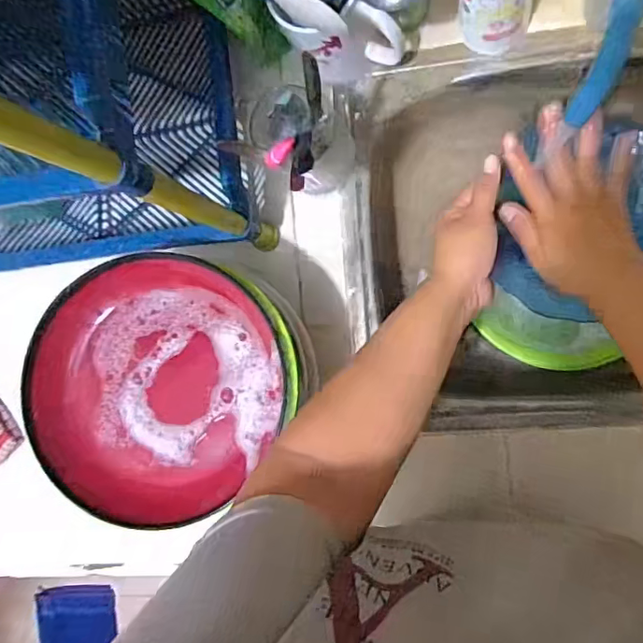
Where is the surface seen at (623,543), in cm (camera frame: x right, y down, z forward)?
(19.2, 14.1, 30.6)

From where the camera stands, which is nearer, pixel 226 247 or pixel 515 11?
pixel 515 11

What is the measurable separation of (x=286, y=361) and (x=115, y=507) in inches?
7.38

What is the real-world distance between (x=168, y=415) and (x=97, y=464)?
0.071 meters

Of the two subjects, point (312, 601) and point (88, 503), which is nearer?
point (312, 601)

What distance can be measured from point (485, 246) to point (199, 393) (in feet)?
0.908

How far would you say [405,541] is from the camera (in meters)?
0.331

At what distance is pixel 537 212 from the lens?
44.6 centimetres

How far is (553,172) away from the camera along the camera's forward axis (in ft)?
1.468

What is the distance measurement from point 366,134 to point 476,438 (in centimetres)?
33.6

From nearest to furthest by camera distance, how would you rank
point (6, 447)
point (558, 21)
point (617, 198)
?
point (617, 198) < point (558, 21) < point (6, 447)

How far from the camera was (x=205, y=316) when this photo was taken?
1.579ft

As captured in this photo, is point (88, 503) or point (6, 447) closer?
point (88, 503)

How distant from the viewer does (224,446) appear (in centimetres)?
49.3

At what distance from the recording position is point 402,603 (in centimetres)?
27.3

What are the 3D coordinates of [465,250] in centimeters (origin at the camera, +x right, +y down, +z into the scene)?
(12.2, -5.8, 42.4)

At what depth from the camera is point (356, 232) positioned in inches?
21.84

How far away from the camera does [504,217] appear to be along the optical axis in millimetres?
461

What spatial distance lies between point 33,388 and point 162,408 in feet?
0.361

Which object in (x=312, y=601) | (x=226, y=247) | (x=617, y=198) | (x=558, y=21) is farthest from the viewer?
(x=226, y=247)

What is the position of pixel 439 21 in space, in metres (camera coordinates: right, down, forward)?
(0.124, -0.305, 0.535)

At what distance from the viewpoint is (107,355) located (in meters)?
0.498

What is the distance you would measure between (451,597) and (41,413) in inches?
14.89
